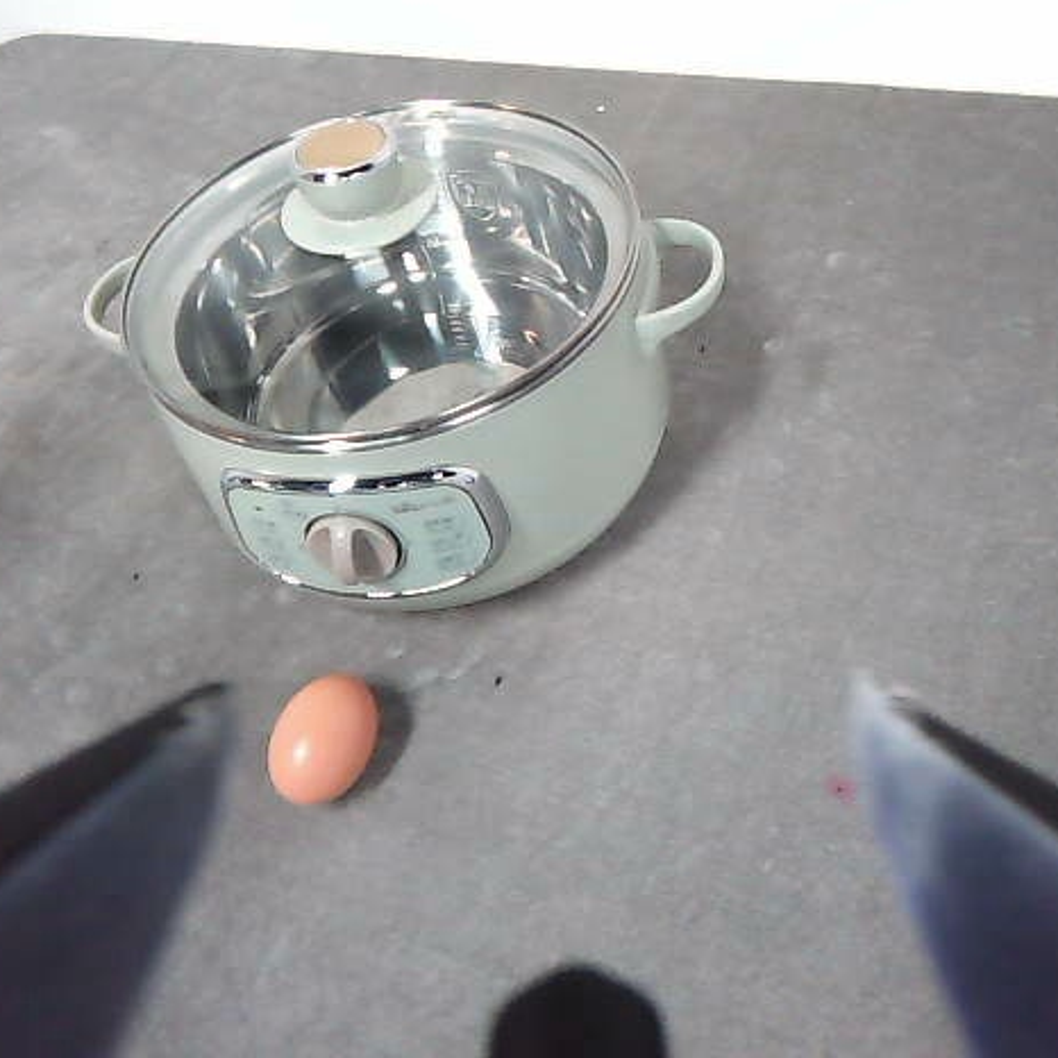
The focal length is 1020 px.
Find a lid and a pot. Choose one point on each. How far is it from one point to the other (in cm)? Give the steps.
Lid: at (443, 264), depth ≈ 54.7 cm
Pot: at (393, 332), depth ≈ 57.6 cm
Offset in the image plane ≈ 4.5 cm
Depth offset = 57.6 - 54.7 = 2.9 cm
Total distance = √(offset in the image plane² + depth offset²) = √(4.5² + 2.9²) = 5.4 cm
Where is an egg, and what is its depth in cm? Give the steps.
Pixel: (323, 741)
Edges: (323, 677), (323, 800)
Size in pixels = 800 - 677 = 123 px
Physical size ≈ 5.3 cm
Depth = focal length × physical size / size in pixels = 1020 × 5.3 / 123 = 44.0 cm
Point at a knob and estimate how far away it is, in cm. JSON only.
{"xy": [357, 548], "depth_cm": 41.8}
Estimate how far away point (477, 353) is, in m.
0.58
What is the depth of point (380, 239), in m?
0.42
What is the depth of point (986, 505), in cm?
49.2
